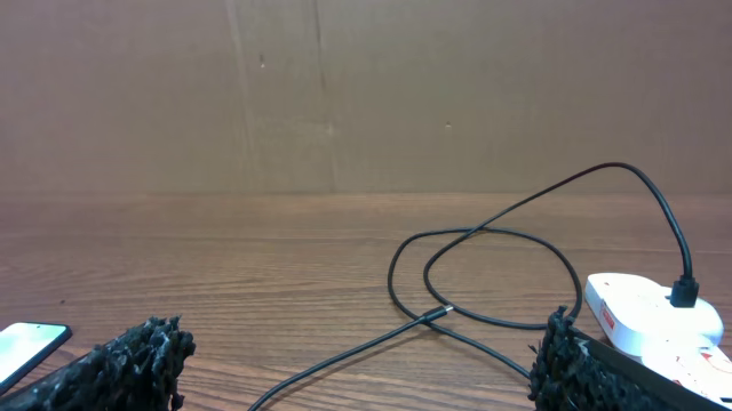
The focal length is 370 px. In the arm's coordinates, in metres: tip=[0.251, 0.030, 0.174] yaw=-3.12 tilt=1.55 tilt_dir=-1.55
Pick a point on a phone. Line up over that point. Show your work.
Phone: at (31, 340)
Where the gripper would land: below the picture
Error right in the picture ≈ -0.341 m
Error up in the picture ≈ 0.196 m
Picture right, in the arm's axes = (cos(yaw), sin(yaw)) = (cos(-3.12), sin(-3.12)) = (-1.000, -0.022)
Picture up, in the arm's axes = (-sin(yaw), cos(yaw)) = (0.022, -1.000)
Move = error right × picture right + error up × picture up = -0.341 × (-1.000, -0.022) + 0.196 × (0.022, -1.000) = (0.345, -0.188) m
Goal = tip + move = (0.251, 0.030) + (0.345, -0.188) = (0.596, -0.158) m
Distance to move = √(0.345² + (-0.188)²) = 0.393 m
Already lined up (within 0.02 m)? 0.393 ≥ 0.02, so no
